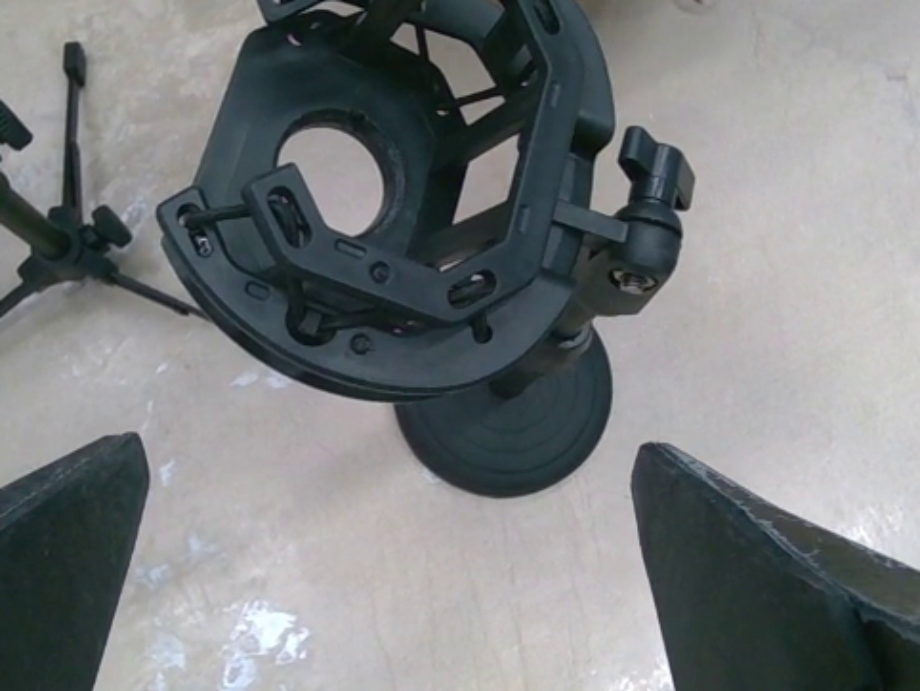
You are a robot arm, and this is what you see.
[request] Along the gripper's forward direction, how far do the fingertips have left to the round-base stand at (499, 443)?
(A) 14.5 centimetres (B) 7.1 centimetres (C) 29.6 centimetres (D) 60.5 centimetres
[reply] (A)
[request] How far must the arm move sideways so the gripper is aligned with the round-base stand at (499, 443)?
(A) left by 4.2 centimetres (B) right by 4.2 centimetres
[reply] (B)
